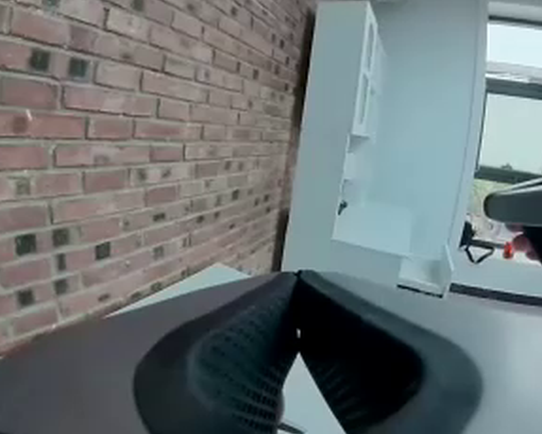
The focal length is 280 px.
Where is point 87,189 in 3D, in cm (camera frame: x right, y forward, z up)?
(-40.0, 57.6, 4.2)

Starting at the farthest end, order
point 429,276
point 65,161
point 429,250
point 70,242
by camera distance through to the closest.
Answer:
1. point 429,250
2. point 429,276
3. point 70,242
4. point 65,161

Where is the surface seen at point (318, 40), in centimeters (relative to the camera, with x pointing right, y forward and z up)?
(21.6, 114.4, 82.3)

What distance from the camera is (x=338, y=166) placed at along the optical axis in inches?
49.64

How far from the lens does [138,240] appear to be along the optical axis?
2.455ft

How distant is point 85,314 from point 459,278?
2.84 m

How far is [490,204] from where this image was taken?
21.1 centimetres

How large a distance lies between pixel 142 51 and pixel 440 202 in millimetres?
2421

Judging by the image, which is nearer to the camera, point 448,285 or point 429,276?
point 448,285

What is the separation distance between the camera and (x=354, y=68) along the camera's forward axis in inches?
43.70

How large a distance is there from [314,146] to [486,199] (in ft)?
3.68

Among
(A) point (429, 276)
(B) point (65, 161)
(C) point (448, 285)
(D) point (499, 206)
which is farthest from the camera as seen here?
(A) point (429, 276)

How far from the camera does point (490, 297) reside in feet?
7.62

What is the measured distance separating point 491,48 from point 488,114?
663 mm

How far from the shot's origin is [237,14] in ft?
2.51

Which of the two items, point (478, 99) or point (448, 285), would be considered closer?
point (448, 285)

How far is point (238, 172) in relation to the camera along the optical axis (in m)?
1.07

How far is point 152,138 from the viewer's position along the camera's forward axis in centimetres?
68.0

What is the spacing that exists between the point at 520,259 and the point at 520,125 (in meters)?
1.27

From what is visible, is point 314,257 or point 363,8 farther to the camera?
point 314,257

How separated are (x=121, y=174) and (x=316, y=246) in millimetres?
984

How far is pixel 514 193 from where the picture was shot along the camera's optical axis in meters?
0.19

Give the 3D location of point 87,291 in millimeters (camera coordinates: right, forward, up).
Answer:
(-434, 646, -195)
